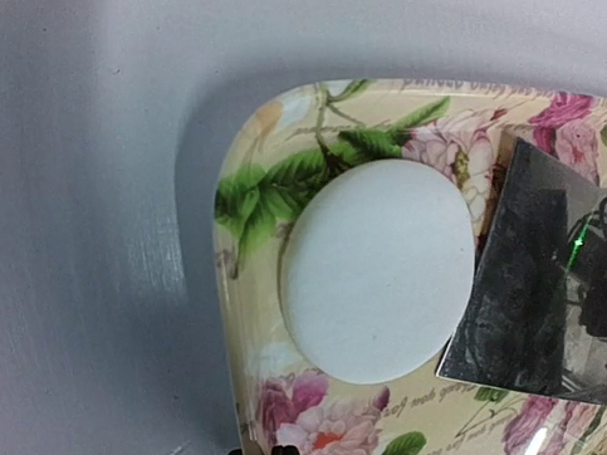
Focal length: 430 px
shallower of the spot at column 382, row 88 and the spot at column 524, row 332: the spot at column 382, row 88
the spot at column 112, row 34/the spot at column 464, row 254 farther from lens: the spot at column 464, row 254
the floral tray at column 313, row 439 camera distance: 10.0 cm
viewer distance to the spot at column 329, row 130: 8.7 cm
which nearer the spot at column 547, row 249 vs the spot at column 287, row 151: the spot at column 287, row 151
